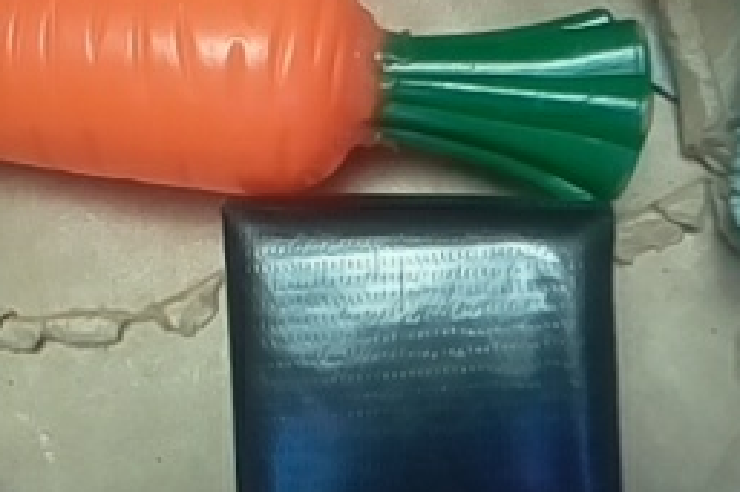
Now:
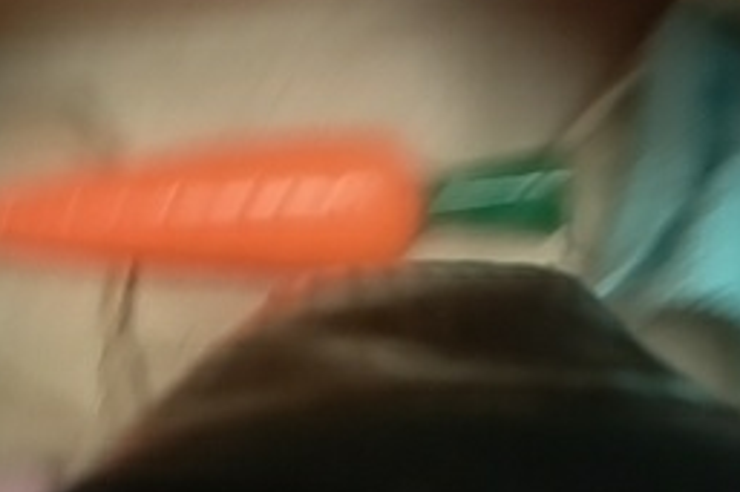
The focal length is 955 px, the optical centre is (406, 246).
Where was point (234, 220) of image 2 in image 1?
[46, 70]
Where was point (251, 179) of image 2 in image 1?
out of view
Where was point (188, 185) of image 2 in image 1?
out of view
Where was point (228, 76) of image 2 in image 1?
out of view
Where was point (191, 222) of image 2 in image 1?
out of view
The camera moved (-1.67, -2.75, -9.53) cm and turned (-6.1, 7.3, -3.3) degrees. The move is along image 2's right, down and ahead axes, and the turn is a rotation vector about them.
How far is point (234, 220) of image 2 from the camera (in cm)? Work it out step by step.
Match in image 1: (46, 70)
Lens distortion: small
Without the rotation = (46, 70) rotated by (6.1, -7.3, 3.3) degrees = (-98, -78)
Parallax in x = -98 - 234 = -332 px
Pixels from centre = -98 - 406 = -504 px
Depth = (focal length * move right - pixels from centre * move ahead) / parallax = (955 * (-1.67) - (-504) * (-9.53)) / (-332) = (-1594.85 - 4803.12) / (-332) = -6397.97 / (-332) = 19.3 cm
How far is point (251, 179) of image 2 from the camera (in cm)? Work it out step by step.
Match in image 1: out of view, so can't triangulate
Depth by eye ≈ 19.1 cm
